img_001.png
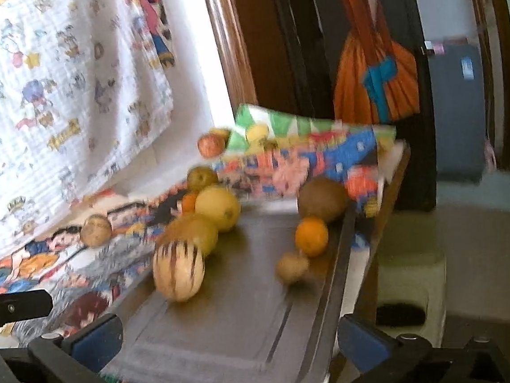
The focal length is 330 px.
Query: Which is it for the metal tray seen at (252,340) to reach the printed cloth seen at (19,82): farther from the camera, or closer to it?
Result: Farther
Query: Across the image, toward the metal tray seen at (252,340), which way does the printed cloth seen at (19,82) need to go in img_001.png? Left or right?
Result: Right
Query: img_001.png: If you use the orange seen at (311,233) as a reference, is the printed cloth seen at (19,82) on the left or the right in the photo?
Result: Left
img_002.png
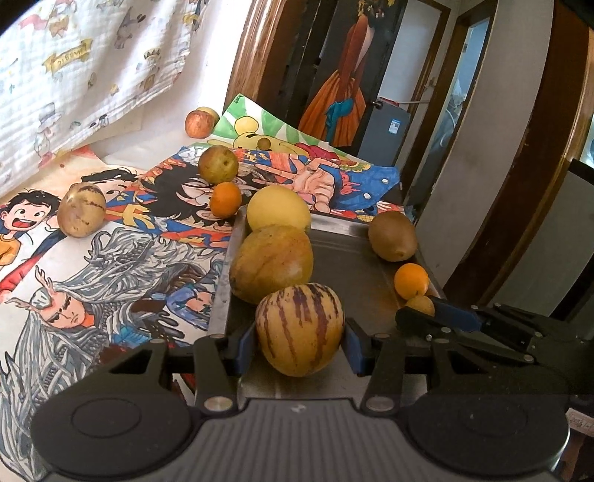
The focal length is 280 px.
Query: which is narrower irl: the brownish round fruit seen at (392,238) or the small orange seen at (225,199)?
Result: The small orange
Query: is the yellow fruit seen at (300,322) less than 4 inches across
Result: Yes
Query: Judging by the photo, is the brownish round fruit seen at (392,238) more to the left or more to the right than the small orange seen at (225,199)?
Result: Right
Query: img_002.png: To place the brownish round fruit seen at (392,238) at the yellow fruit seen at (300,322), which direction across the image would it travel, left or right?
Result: Left
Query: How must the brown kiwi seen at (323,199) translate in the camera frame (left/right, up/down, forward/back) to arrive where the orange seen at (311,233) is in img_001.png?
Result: Left by 0.9 inches; down by 1.4 inches; back by 1.4 inches
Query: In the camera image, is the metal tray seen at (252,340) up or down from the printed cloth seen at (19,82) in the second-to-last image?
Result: Down
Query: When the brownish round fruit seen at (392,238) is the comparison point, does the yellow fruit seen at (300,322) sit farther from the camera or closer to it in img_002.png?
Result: Closer
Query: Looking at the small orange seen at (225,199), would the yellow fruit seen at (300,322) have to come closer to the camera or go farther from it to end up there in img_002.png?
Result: Farther
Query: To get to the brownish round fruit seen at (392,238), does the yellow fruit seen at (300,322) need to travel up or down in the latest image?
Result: Up
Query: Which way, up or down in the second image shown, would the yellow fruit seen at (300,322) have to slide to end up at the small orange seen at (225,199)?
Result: Up
